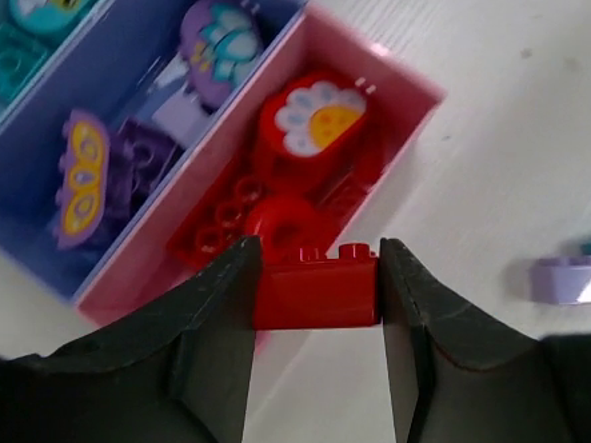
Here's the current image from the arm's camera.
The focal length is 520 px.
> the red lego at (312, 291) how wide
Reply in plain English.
Best guess: 0.030 m.
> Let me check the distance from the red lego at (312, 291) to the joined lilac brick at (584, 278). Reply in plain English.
0.181 m or so.
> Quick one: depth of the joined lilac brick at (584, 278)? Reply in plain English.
Approximately 0.257 m.
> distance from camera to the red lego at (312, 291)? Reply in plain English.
That's 0.130 m.
